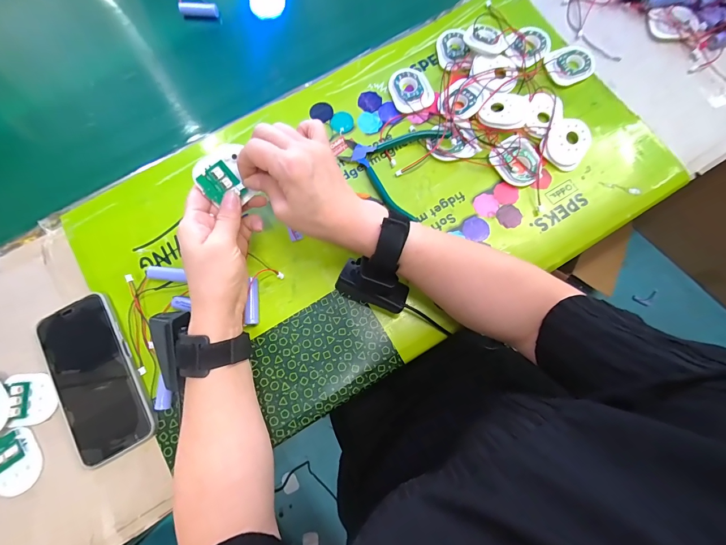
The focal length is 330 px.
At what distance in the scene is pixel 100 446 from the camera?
0.326 m

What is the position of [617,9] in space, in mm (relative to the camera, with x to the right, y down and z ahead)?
(328, -340, 430)

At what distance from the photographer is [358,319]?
35.3 cm

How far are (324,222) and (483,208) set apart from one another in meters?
0.197

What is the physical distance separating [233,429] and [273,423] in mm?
58

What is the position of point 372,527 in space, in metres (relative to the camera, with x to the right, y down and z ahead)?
(0.006, 0.176, 0.230)

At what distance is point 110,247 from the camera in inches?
14.75

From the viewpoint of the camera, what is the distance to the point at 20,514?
1.043ft

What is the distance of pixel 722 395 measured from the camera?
6.82 inches

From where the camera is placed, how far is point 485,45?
0.405 meters

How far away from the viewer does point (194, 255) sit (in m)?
0.277

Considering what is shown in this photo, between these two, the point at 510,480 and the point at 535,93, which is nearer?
the point at 510,480

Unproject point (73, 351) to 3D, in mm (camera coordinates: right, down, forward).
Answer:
(-296, 81, 340)

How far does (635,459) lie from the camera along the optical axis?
0.176 meters

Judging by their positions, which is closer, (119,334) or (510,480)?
(510,480)

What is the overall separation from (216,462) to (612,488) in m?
0.273

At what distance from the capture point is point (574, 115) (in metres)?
0.415

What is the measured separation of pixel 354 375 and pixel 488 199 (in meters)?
0.246

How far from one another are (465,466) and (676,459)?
0.391ft

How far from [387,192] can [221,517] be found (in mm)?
340

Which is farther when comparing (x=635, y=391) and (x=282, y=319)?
(x=282, y=319)

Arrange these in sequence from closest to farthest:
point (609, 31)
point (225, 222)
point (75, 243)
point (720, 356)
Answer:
point (720, 356) < point (225, 222) < point (75, 243) < point (609, 31)

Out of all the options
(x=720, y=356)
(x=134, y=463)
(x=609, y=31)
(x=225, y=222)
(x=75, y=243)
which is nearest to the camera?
(x=720, y=356)
